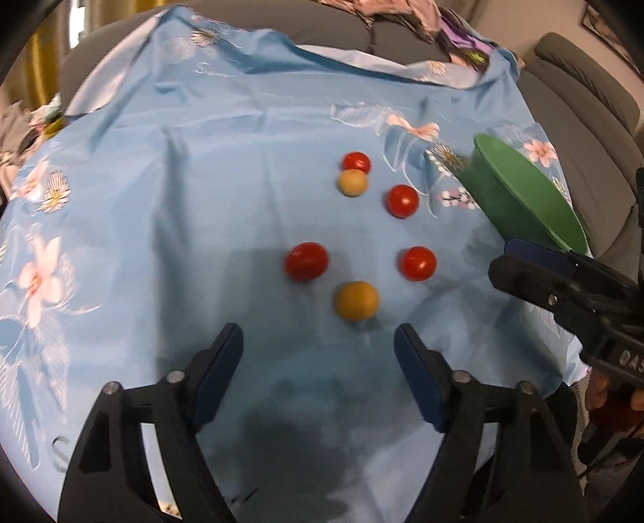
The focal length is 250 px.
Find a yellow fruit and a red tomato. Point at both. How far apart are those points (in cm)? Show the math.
Yellow fruit: at (356, 302), depth ≈ 14.8 cm
Red tomato: at (307, 262), depth ≈ 15.7 cm
Difference in the image plane ≈ 3.9 cm
Depth difference = 15.7 - 14.8 = 0.9 cm
Total distance = √(difference in the image plane² + depth difference²) = √(3.9² + 0.9²) = 4.0 cm
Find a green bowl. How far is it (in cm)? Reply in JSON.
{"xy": [519, 200], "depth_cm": 16.0}
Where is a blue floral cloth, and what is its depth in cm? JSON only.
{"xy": [148, 227], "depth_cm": 13.1}
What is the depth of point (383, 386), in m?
0.135
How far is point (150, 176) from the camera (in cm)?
15.7
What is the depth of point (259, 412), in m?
0.114
